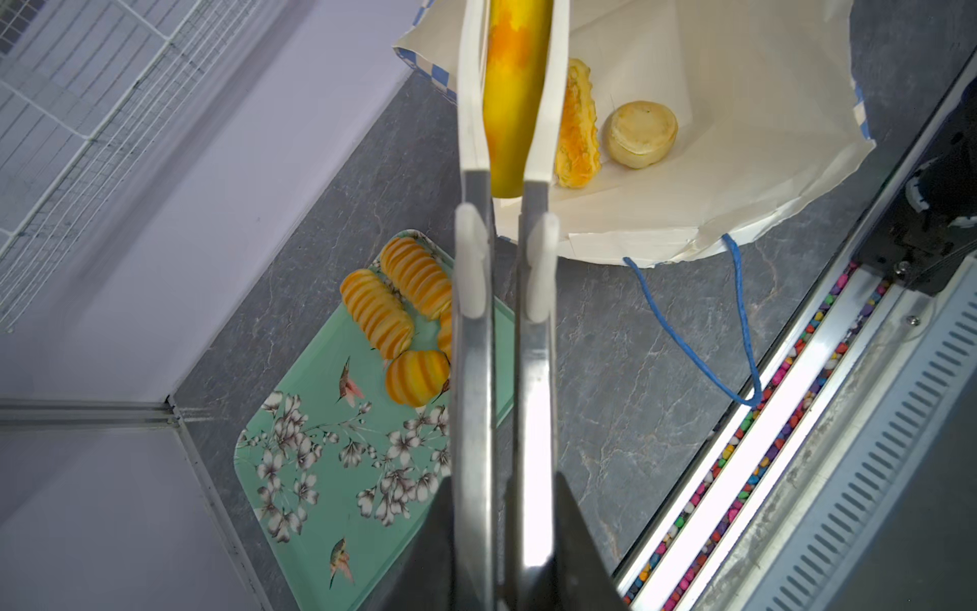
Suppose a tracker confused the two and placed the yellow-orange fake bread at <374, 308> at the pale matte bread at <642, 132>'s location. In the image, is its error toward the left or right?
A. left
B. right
B.

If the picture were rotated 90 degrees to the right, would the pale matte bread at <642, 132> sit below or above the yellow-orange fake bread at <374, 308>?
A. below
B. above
A.

